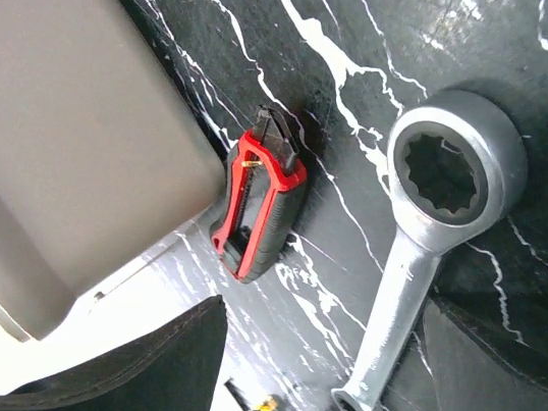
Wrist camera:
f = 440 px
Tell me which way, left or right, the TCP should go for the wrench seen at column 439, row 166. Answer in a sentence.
The side of the gripper that the wrench seen at column 439, row 166 is on is the right.
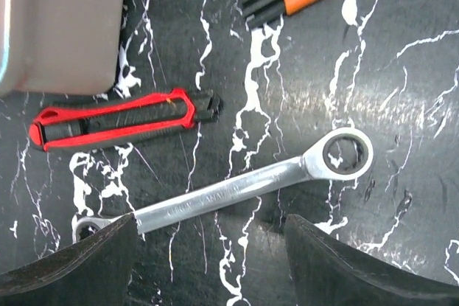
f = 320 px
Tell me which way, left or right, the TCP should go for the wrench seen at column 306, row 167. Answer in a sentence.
The side of the gripper that the wrench seen at column 306, row 167 is on is the right.
